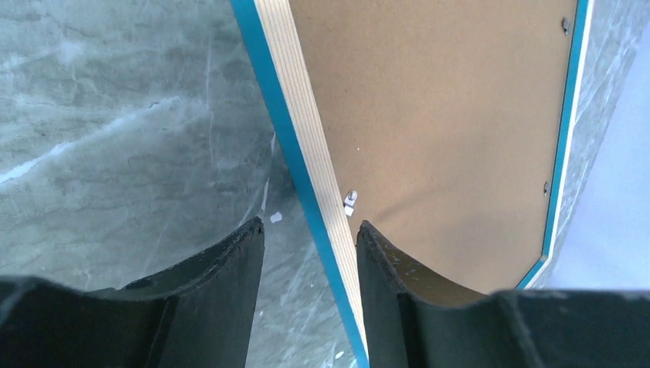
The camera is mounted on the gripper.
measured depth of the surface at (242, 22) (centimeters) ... 13.7
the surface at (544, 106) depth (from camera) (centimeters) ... 32.6
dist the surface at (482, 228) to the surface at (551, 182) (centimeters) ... 15.7
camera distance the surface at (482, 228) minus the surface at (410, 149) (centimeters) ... 10.4
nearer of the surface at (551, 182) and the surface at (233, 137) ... surface at (233, 137)
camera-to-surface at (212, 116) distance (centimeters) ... 14.5
